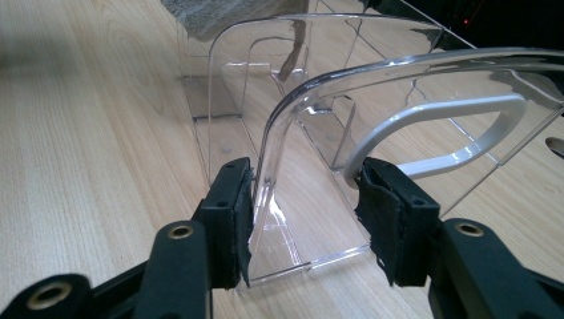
Looking at the spot at pixel x=225, y=176 and the spot at pixel x=556, y=188, what sits nearer the lens is the spot at pixel x=225, y=176.
As the crow flies, the spot at pixel x=353, y=298 to the spot at pixel x=486, y=208 is 16cm.
The spot at pixel x=298, y=295 and the spot at pixel x=225, y=176 sit about 12cm from each other.
Depth-wise, of the spot at pixel x=486, y=208 and the spot at pixel x=16, y=206, the nearer is the spot at pixel x=16, y=206.
In this image, the depth of the spot at pixel x=298, y=295 is roughly 18cm.
The spot at pixel x=353, y=298 lies at roughly 18cm from the camera.
